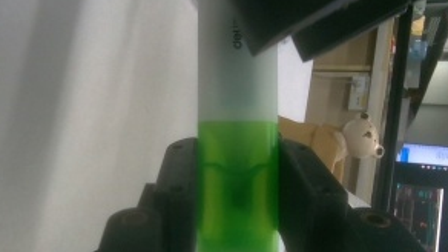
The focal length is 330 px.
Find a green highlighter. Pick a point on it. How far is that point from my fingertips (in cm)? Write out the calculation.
Where the fingertips would meet: at (232, 168), depth ≈ 11.2 cm
Green highlighter: at (237, 76), depth ≈ 8.5 cm
Ahead = object depth − fingertip depth = 8.5 − 11.2 = -2.7 cm
Right of the fingertips ≈ -0.1 cm
Down from the fingertips ≈ -2.6 cm
Total distance = √(ahead² + right² + down²) = √((-2.7)² + (-0.1)² + (-2.6)²) = 3.7 cm
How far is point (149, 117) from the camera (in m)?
0.168
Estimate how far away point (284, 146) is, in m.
0.087
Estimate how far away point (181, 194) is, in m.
0.069
